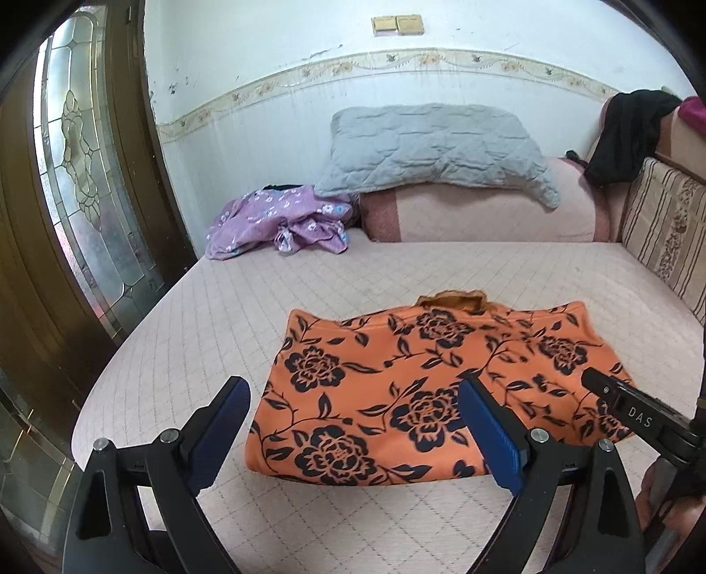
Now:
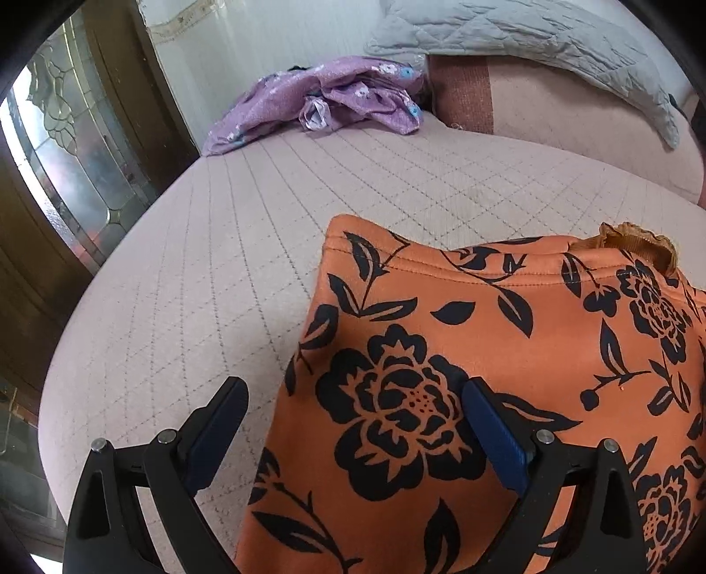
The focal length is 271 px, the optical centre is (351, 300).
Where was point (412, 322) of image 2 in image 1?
[319, 345]
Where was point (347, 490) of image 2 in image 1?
[294, 390]
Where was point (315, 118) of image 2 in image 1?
[284, 243]
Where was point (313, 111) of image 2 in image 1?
[283, 238]
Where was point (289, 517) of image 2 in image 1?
[275, 399]
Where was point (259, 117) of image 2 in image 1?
[249, 238]
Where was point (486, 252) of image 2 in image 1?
[355, 319]
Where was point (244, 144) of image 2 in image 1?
[238, 254]
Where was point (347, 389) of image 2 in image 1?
[295, 364]
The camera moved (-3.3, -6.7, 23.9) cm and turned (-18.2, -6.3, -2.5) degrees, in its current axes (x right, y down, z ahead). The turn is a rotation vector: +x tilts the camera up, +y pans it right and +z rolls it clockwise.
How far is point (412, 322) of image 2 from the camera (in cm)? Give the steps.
In image 1: (319, 345)
Lens distortion: small
Without the rotation = (319, 345) rotated by (18.2, 6.3, 2.5) degrees = (349, 257)
Parallax in y = 257 − 322 = -65 px
Pixels from centre = 257 − 300 = -43 px
Depth = (focal length × move down − pixels from centre × move ahead) / parallax = (271 × (-6.7) − (-43) × 23.9) / (-65) = (-1815.7 − (-1027.7)) / (-65) = -788 / (-65) = 12.1 cm
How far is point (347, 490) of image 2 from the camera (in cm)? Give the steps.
In image 1: (294, 390)
Lens distortion: too large to triangulate
Estimated depth ≈ 8.2 cm
